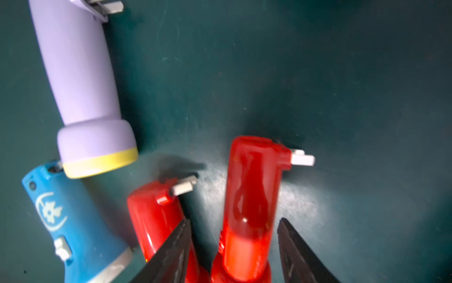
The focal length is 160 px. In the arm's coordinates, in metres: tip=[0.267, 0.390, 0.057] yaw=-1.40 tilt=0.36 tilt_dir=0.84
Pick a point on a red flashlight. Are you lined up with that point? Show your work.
Red flashlight: pixel (252, 185)
Spot straight below the gripper: (233, 224)
Error right in the image: about 0.011 m
Error up in the image: about 0.025 m
Image right, in the arm's axes = (cos(yaw), sin(yaw)) = (cos(-1.40), sin(-1.40)) = (0.170, -0.985)
Image up, in the arm's axes = (-sin(yaw), cos(yaw)) = (0.985, 0.170)
Move = error right * image right + error up * image up = 0.011 * (0.170, -0.985) + 0.025 * (0.985, 0.170) = (0.026, -0.007) m
New position = tip + move = (0.267, 0.390) + (0.026, -0.007) = (0.293, 0.383) m
Distance to move = sqrt(0.026^2 + (-0.007)^2) = 0.027 m
Lined up (within 0.02 m)? 0.027 >= 0.02, so no
